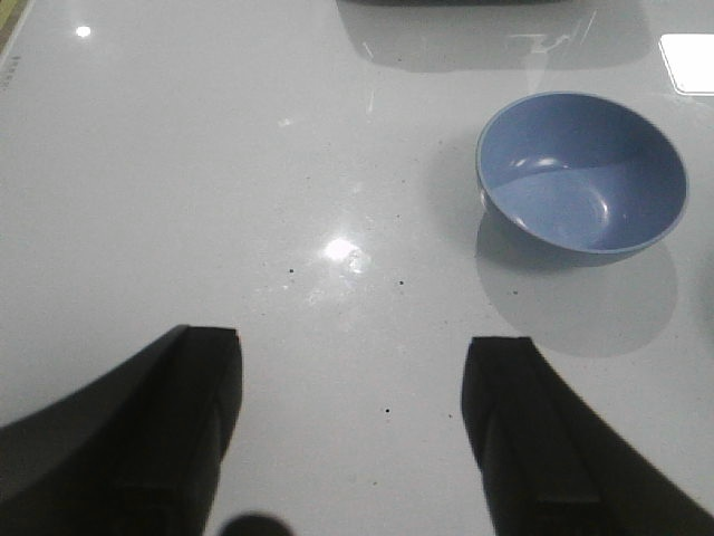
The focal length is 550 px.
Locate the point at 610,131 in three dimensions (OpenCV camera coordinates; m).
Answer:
(0.183, -0.081, 0.399)

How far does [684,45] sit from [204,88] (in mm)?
434

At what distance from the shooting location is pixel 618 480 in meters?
0.075

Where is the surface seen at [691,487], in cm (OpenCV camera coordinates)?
(18.8, 13.8, 31.0)

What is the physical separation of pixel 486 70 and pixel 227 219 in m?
0.264

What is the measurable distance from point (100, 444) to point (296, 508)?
0.863ft

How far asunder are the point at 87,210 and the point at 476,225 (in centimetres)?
29.2

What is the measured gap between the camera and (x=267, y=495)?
0.312 metres

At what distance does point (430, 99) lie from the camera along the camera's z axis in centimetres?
47.0

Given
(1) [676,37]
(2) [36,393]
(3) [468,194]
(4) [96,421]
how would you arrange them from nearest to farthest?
(4) [96,421] → (2) [36,393] → (3) [468,194] → (1) [676,37]

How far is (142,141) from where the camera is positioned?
450 millimetres

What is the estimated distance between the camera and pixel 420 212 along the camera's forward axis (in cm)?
41.0

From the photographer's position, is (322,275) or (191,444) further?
(322,275)

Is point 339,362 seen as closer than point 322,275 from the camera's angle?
Yes

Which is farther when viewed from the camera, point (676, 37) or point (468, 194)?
point (676, 37)

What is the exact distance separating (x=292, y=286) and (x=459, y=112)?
20.9 cm

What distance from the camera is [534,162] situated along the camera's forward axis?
42.1cm

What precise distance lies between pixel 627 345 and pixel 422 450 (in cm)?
15.0

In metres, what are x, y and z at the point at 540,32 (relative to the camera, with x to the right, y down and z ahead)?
(0.170, -0.195, 0.513)

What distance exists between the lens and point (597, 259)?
1.095ft

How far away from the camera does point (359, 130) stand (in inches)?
17.86

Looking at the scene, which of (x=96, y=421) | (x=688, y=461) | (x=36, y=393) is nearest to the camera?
(x=96, y=421)

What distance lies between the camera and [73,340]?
362 mm
